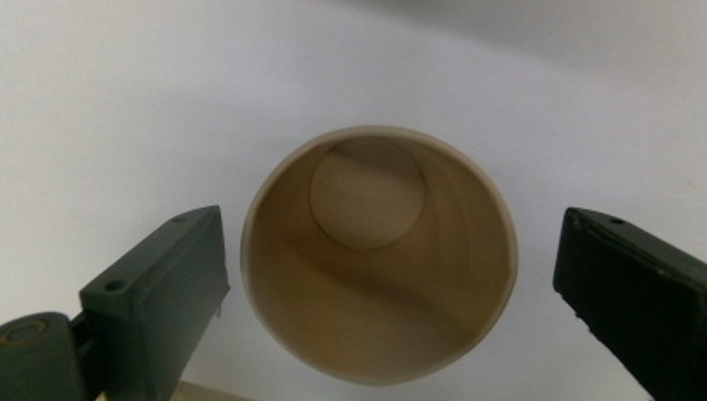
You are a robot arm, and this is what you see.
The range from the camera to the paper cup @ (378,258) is 17.2 cm.
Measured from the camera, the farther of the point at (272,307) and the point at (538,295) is the point at (538,295).
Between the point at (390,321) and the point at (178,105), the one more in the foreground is the point at (390,321).
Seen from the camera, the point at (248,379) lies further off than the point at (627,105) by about 3.9 cm.
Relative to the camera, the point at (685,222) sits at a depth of 18.3 cm.
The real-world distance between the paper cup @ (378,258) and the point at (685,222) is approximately 15.2 cm.
